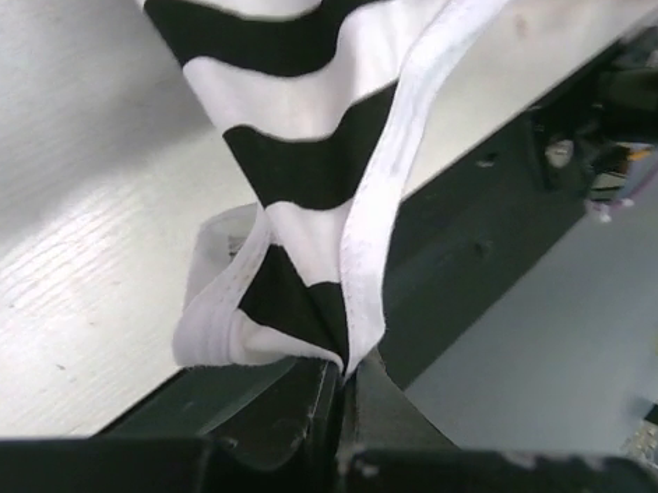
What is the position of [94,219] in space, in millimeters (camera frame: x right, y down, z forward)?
(-110, -12, 266)

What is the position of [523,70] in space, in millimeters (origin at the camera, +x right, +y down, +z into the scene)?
(149, -134, 418)

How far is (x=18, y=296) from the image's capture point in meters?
0.26

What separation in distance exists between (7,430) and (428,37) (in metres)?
0.26

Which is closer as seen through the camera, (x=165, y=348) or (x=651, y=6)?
(x=165, y=348)

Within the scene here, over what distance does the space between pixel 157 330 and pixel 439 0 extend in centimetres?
21.9

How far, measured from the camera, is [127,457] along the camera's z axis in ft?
0.11

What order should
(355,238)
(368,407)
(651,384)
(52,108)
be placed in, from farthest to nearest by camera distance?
(651,384)
(52,108)
(355,238)
(368,407)

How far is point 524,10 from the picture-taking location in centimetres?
40.5

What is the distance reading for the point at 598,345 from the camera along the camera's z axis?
58.4cm

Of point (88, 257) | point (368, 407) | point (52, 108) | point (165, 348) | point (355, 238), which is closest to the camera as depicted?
point (368, 407)

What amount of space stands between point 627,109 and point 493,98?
133 mm

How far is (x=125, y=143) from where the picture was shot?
268 millimetres

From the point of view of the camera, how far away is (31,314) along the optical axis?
0.850ft

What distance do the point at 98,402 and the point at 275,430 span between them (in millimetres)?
240

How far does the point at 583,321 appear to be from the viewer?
0.55 m

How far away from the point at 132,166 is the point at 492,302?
12.07 inches

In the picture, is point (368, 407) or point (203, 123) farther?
point (203, 123)

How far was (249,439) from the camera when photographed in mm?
74

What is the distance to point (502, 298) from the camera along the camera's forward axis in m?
0.46

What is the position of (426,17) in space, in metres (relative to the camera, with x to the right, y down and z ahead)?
(0.026, -0.061, 0.147)

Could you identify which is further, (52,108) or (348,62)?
(52,108)

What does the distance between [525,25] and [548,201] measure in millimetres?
147
